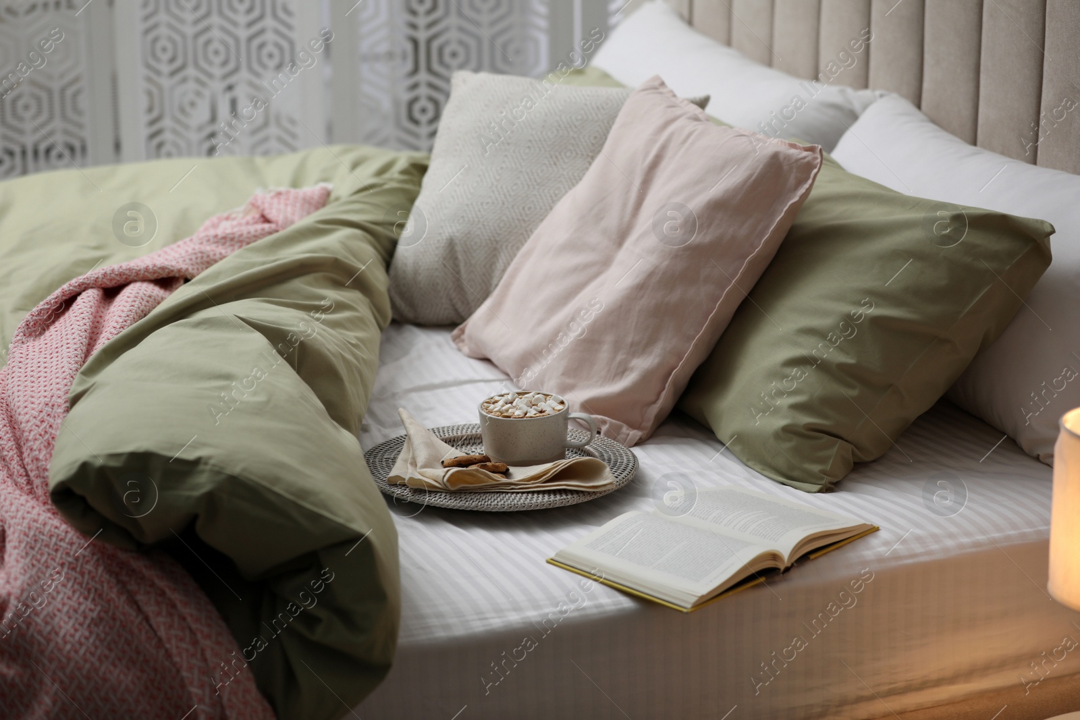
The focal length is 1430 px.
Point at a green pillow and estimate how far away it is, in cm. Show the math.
Pixel: (860, 325)
Opposite edges: (721, 438), (1009, 215)
Apparent size = √((1009 - 721)² + (438 - 215)²) = 364 px
True size ≈ 46.4 cm
Distance = focal length · true size / apparent size = 1430 · 46.4 / 364 = 182.3 cm
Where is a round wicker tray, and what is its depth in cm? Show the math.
Pixel: (496, 496)
Opposite edges: (372, 473), (636, 471)
Apparent size = √((636 - 372)² + (473 - 471)²) = 264 px
True size ≈ 32.9 cm
Distance = focal length · true size / apparent size = 1430 · 32.9 / 264 = 178.2 cm
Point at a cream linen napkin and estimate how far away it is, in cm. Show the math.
Pixel: (464, 478)
Opposite edges: (397, 459), (613, 482)
Apparent size = √((613 - 397)² + (482 - 459)²) = 217 px
True size ≈ 26.7 cm
Distance = focal length · true size / apparent size = 1430 · 26.7 / 217 = 175.9 cm
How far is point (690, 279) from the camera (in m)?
1.950
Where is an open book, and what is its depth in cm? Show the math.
Pixel: (707, 544)
Opposite edges: (548, 561), (872, 525)
Apparent size = √((872 - 548)² + (561 - 525)²) = 326 px
True size ≈ 36.9 cm
Distance = focal length · true size / apparent size = 1430 · 36.9 / 326 = 161.9 cm
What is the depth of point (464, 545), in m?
1.656
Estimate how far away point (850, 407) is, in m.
1.807
